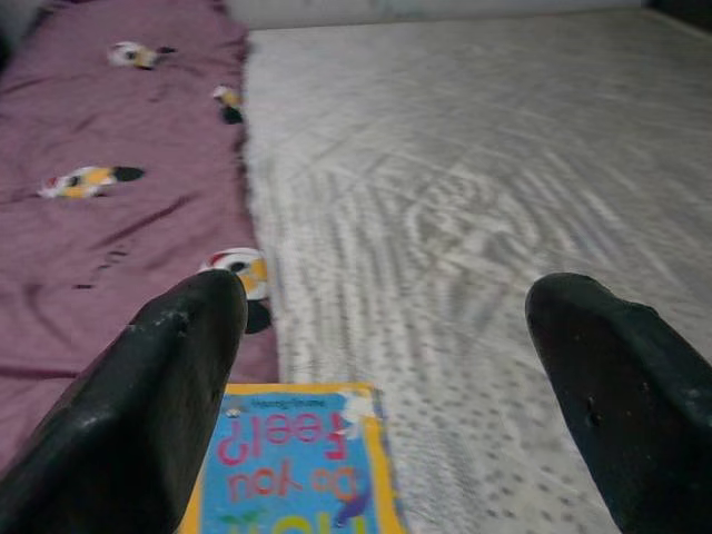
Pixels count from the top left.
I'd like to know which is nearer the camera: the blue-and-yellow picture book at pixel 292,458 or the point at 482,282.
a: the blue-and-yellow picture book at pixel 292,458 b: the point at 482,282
a
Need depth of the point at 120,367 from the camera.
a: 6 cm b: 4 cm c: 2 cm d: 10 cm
a
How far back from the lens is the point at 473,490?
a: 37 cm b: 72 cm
a
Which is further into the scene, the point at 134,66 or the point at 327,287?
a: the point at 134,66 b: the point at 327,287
a
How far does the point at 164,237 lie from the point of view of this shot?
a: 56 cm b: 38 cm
a
